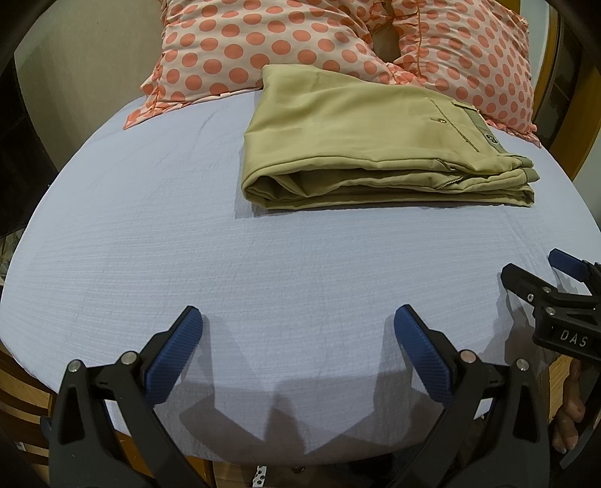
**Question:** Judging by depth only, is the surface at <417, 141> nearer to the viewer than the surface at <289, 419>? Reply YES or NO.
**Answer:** NO

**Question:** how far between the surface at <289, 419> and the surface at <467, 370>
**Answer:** distance from the surface at <289, 419> to the surface at <467, 370> is roughly 79 mm

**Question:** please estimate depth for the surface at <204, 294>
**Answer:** Relative to the camera, the surface at <204, 294> sits at a depth of 120 mm.

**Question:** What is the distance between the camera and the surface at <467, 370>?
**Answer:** Looking through the camera, the surface at <467, 370> is about 52 mm away.

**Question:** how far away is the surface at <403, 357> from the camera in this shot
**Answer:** As far as I can tell, the surface at <403, 357> is 100 mm from the camera.

